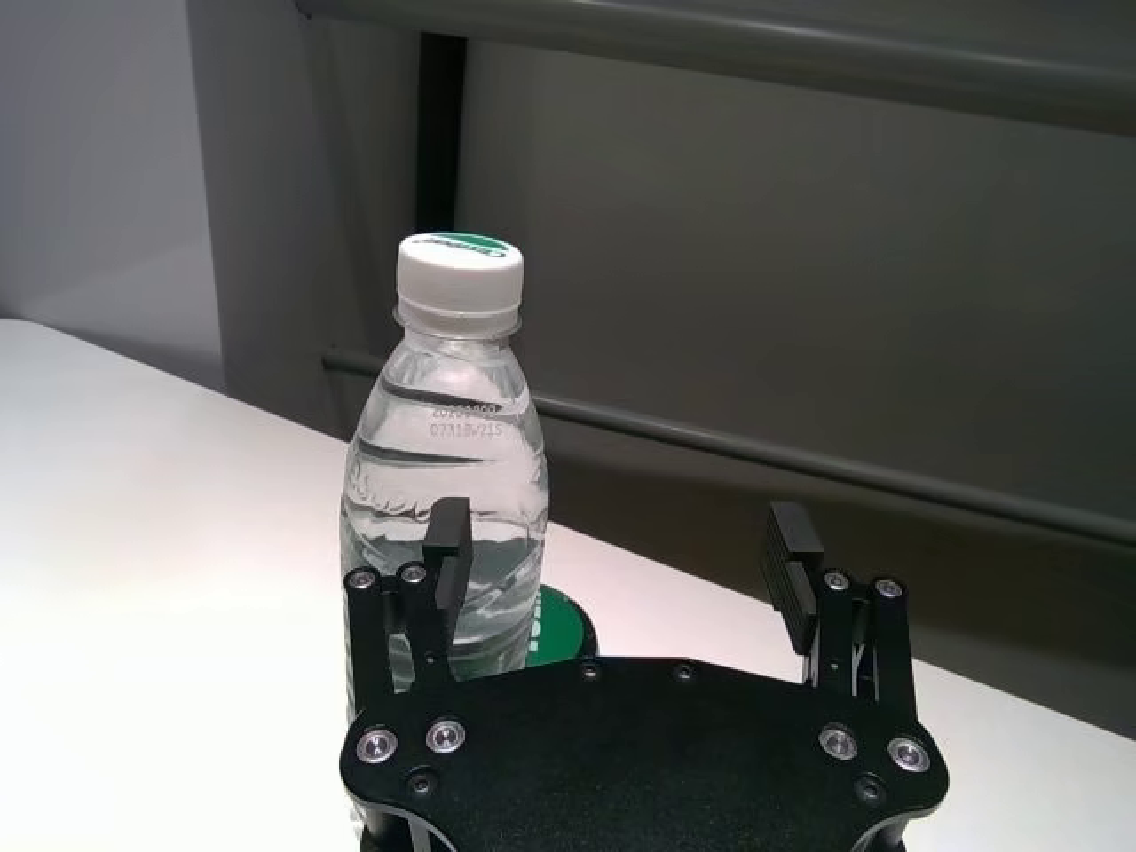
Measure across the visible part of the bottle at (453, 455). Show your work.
True span ≈ 5.3 cm
Edge pixels: (350, 444), (546, 465)
Span in the image = sqrt((546 - 350)^2 + (465 - 444)^2) = 197 px
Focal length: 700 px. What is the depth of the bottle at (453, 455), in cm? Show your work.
Depth = focal length * true span / span in the image = 700 * 5.3 / 197 = 18.8 cm
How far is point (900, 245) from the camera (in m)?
0.714
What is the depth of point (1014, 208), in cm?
67.4
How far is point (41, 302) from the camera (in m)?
0.600
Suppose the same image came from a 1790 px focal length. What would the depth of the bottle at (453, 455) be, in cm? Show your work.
Depth = focal length * true span / span in the image = 1790 * 5.3 / 197 = 48.2 cm
